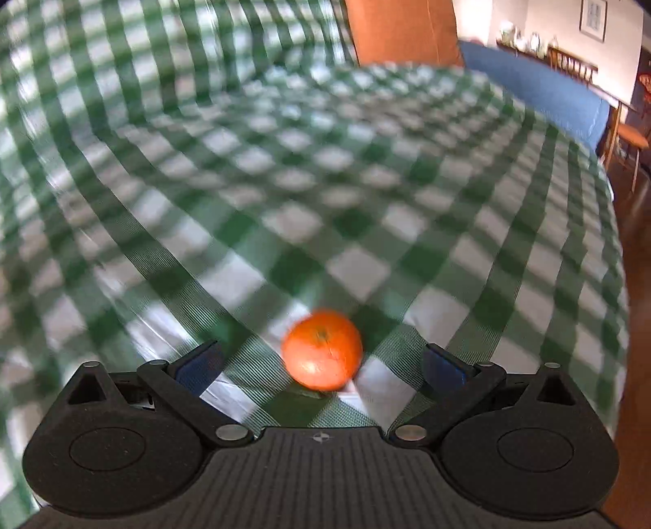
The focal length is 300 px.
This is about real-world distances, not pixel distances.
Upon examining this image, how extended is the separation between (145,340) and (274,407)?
82 mm

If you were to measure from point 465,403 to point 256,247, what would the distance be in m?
0.154

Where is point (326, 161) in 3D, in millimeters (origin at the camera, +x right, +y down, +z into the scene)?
(4, -112, 291)

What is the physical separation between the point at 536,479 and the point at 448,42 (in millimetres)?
1010

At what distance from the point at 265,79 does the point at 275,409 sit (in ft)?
1.851

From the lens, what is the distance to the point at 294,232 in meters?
0.196

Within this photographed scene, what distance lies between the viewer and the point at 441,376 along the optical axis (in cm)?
10.3

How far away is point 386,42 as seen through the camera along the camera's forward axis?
565 mm

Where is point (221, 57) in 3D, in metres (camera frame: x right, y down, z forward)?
(-0.170, -0.364, 0.402)

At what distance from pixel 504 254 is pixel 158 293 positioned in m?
0.237

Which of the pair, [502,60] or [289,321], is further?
[502,60]

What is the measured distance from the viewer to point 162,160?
28.6 centimetres

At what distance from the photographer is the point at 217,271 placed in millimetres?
180

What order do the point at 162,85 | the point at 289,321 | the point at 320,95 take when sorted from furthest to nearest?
1. the point at 320,95
2. the point at 162,85
3. the point at 289,321

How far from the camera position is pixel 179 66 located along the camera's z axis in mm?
359

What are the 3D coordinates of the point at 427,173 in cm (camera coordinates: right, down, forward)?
(10.0, -9.5, 26.9)

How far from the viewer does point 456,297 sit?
16.5cm

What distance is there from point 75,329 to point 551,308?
31.6 cm

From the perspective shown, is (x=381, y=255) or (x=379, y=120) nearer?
(x=381, y=255)

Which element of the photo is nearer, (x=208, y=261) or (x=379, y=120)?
(x=208, y=261)

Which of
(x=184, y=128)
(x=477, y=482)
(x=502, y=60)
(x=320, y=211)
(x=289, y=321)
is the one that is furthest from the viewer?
(x=502, y=60)

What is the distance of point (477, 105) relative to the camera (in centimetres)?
51.0

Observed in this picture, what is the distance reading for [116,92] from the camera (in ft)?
1.015
